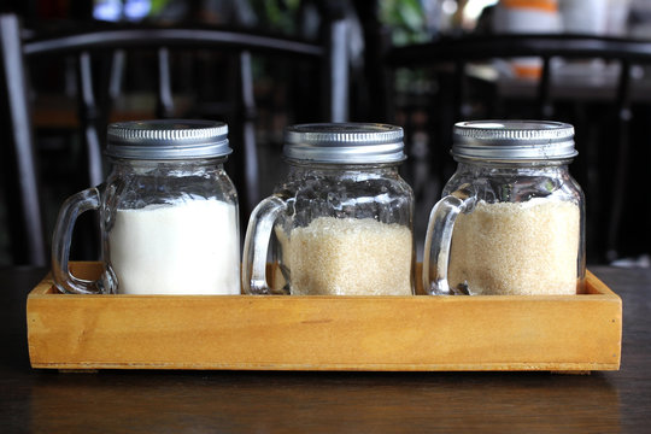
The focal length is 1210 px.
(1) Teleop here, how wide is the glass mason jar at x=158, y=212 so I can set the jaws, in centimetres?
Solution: 12.4
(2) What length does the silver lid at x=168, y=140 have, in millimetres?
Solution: 72
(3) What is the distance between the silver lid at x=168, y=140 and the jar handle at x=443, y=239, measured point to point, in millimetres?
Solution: 176
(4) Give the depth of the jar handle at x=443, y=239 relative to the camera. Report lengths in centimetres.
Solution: 73.2
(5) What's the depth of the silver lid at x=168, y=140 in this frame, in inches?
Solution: 28.8
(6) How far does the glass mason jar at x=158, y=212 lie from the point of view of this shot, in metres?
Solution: 0.743
